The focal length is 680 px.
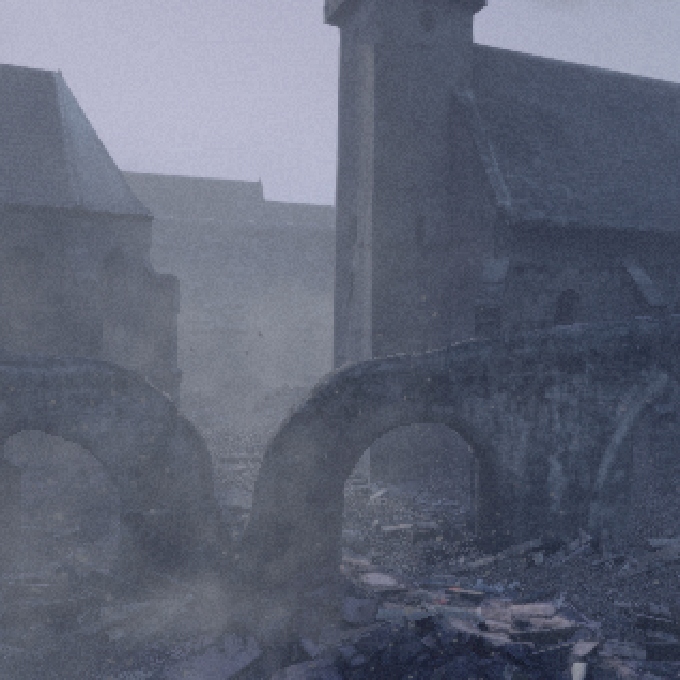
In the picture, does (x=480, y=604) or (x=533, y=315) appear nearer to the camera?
(x=480, y=604)

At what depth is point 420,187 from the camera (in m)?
18.9

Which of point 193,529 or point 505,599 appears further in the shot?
point 193,529

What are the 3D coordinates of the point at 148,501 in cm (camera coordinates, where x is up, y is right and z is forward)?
(-263, -307, 1284)

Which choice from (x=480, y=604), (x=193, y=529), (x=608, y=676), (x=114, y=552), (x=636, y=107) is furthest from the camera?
(x=636, y=107)

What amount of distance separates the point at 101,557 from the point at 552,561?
8.48m

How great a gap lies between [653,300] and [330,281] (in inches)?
1038

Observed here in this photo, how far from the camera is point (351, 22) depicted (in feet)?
65.8

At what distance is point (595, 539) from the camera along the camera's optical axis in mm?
13495

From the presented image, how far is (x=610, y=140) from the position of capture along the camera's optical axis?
20151 mm

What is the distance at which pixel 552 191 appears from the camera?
17.9 meters

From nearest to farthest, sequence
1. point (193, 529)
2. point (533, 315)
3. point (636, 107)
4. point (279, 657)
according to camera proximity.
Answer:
point (279, 657)
point (193, 529)
point (533, 315)
point (636, 107)

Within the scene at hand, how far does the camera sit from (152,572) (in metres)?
12.9

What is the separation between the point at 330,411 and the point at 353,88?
456 inches

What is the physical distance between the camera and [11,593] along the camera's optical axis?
1258 cm

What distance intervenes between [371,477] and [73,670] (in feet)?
32.7

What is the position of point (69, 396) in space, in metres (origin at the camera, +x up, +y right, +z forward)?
(-0.82, -4.27, 12.48)

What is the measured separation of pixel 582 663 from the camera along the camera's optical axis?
9.07 meters

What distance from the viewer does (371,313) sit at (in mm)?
18745

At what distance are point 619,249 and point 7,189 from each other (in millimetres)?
17635

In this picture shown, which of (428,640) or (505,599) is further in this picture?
(505,599)

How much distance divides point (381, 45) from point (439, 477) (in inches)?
469

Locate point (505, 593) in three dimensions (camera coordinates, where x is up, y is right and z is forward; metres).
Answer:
(-4.41, 3.01, 12.28)
